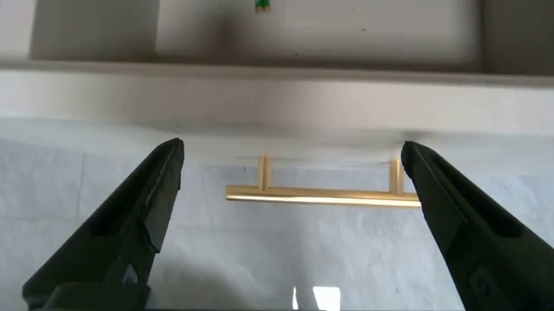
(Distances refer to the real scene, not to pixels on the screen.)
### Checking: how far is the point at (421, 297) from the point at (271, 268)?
32.5 centimetres

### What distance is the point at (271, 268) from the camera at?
63.5 centimetres

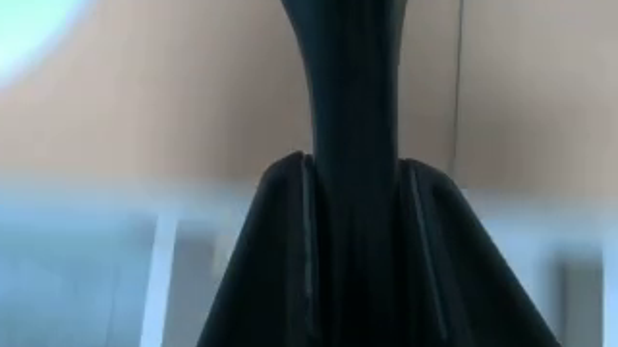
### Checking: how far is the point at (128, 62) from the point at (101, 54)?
1.1 centimetres

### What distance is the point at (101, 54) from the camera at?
25.0 centimetres

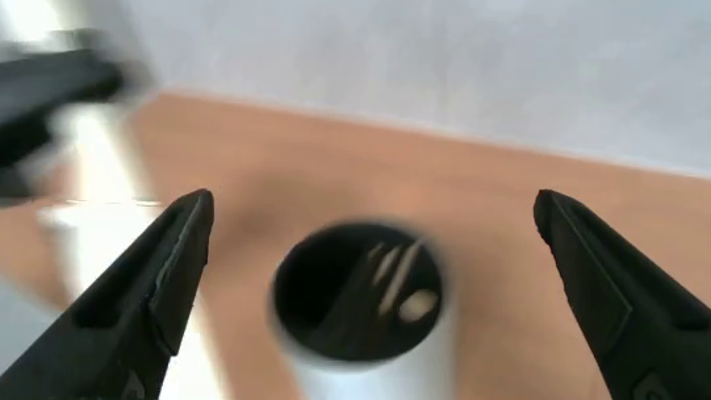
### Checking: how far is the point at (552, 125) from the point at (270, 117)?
58.0 centimetres

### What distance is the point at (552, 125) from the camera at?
67.4 centimetres

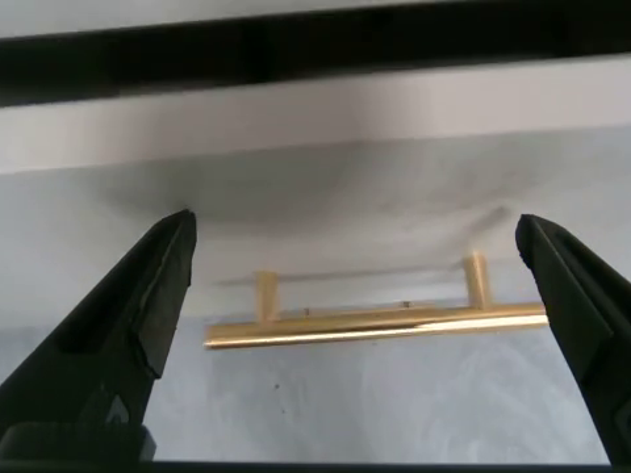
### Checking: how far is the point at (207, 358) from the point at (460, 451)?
37.6 centimetres

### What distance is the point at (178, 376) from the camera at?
63.4 centimetres

